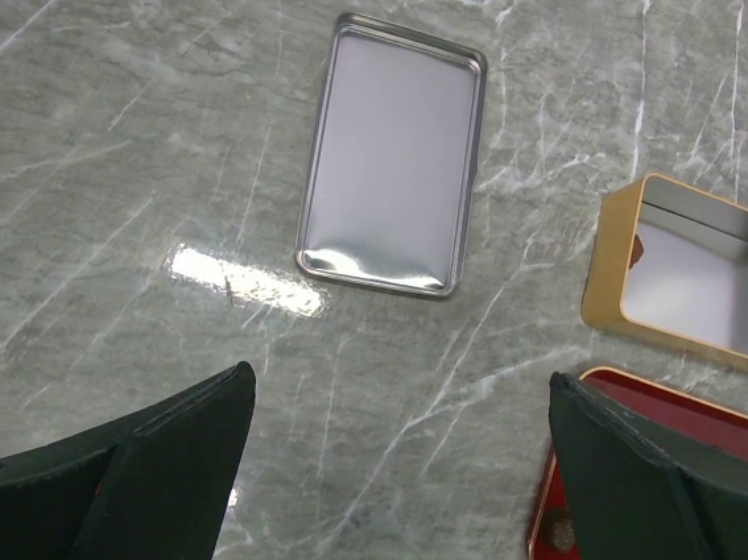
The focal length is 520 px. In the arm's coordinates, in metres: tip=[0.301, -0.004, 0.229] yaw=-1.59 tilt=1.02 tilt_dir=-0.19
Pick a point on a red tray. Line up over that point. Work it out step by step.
Red tray: pixel (746, 438)
Going straight down, the gripper lands at: (325, 379)
Error right in the picture ~ 0.360 m
Error up in the picture ~ -0.046 m
Picture right, in the arm's axes = (cos(yaw), sin(yaw)) = (cos(-1.59), sin(-1.59)) = (-0.019, -1.000)
Picture up, in the arm's axes = (-sin(yaw), cos(yaw)) = (1.000, -0.019)
Move = error right * picture right + error up * picture up = 0.360 * (-0.019, -1.000) + (-0.046) * (1.000, -0.019) = (-0.053, -0.359) m
Goal = tip + move = (0.301, -0.004) + (-0.053, -0.359) = (0.248, -0.363) m
Length of the move = sqrt((-0.053)**2 + (-0.359)**2) = 0.363 m
Lined up before the move (within 0.02 m)? 0.363 >= 0.02, so no
